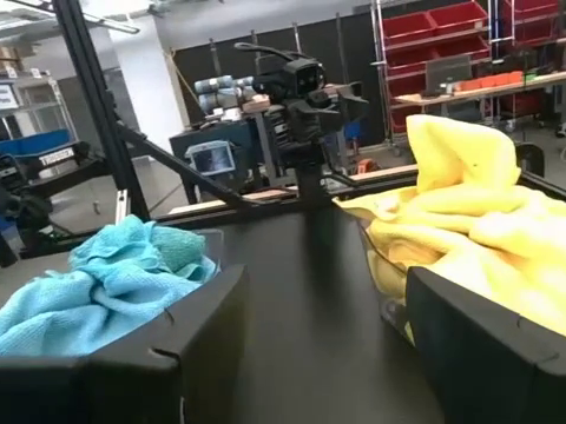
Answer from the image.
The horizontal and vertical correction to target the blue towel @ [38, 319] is 205 mm to the left and 119 mm down.
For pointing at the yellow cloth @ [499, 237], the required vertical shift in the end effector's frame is down.
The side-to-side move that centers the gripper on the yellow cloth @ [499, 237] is 134 mm to the right.
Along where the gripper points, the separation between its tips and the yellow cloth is 154 mm.
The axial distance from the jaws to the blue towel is 144 mm.
